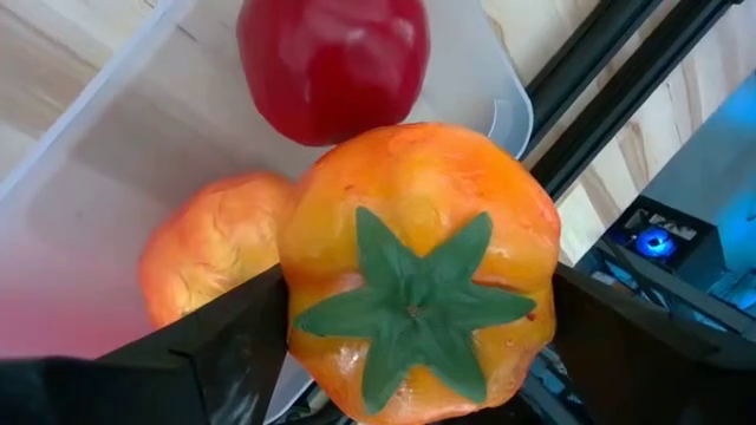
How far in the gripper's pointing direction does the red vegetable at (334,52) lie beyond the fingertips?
1.0 in ahead.
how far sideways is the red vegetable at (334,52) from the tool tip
That's 1.0 in left.
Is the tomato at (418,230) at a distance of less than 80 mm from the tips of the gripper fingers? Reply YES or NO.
YES
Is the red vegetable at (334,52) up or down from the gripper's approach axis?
It's up in the gripper's frame.
